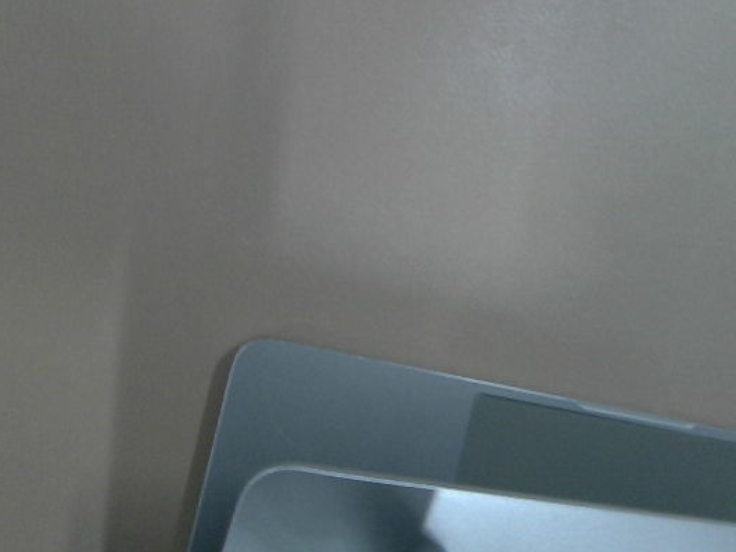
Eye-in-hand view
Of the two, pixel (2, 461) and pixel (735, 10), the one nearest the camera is pixel (2, 461).
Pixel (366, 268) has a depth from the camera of 22.2 cm.
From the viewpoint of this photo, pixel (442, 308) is 23.1 cm away.
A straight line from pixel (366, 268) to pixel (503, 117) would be 7.5 cm long.
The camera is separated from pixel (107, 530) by 20.7 cm.
